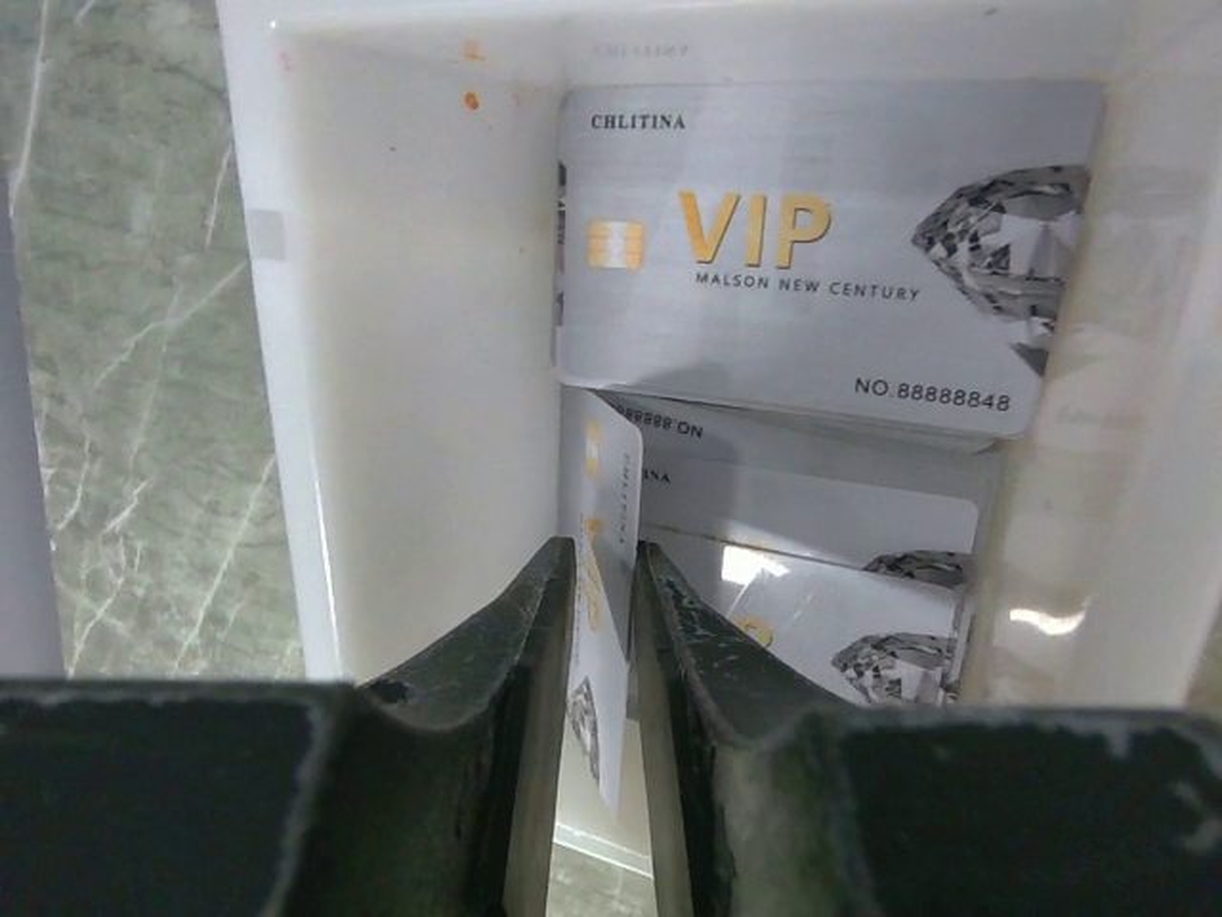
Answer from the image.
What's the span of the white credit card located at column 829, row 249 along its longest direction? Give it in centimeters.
Approx. 9.2cm
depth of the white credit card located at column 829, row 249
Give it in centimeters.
Approx. 13.4cm
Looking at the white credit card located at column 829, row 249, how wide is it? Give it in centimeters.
Approx. 5.8cm
